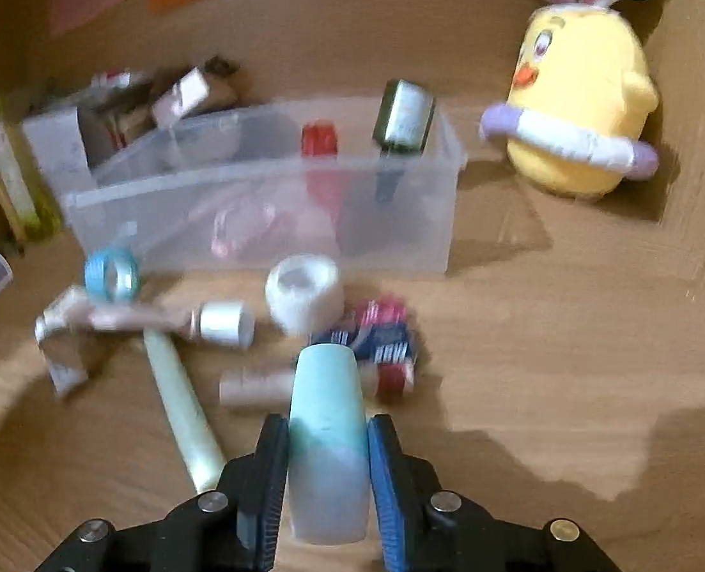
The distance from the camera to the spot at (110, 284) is 22.5 centimetres.
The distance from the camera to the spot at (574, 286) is 21.8 centimetres.
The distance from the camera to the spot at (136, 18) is 35.8 centimetres.
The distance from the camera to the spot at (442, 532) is 6.7 centimetres.
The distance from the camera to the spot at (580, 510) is 11.4 centimetres.
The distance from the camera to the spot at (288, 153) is 34.9 centimetres.
